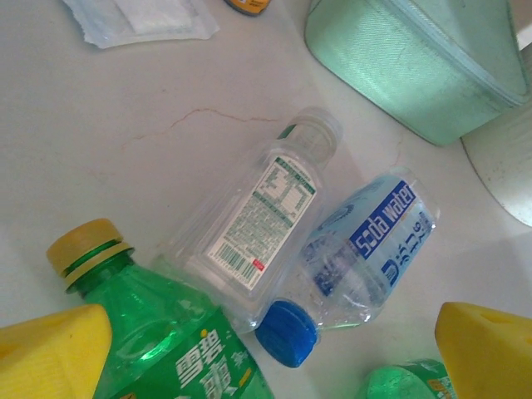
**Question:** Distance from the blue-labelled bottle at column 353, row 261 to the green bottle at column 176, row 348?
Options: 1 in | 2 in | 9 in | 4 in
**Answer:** 4 in

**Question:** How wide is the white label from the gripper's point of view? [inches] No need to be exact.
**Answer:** 1 in

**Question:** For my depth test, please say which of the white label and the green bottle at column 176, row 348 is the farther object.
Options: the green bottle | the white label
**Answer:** the white label

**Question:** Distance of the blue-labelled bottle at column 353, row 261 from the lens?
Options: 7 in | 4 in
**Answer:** 7 in

